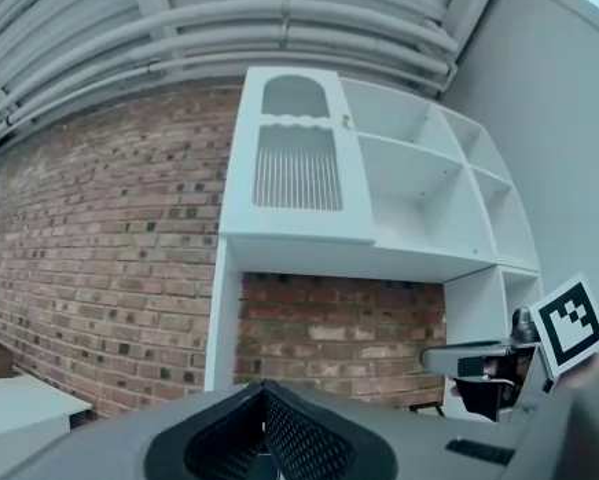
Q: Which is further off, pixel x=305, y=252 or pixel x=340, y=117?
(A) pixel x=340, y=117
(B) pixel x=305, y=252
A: (A)
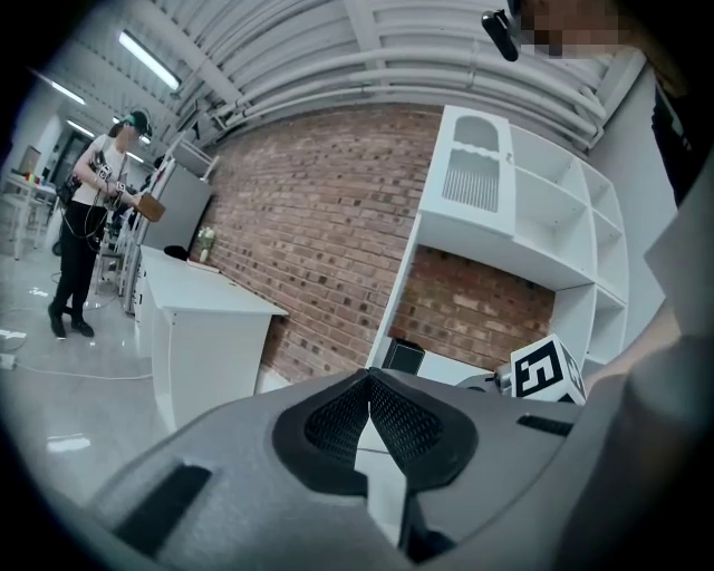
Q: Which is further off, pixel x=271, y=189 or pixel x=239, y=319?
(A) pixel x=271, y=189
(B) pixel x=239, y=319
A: (A)
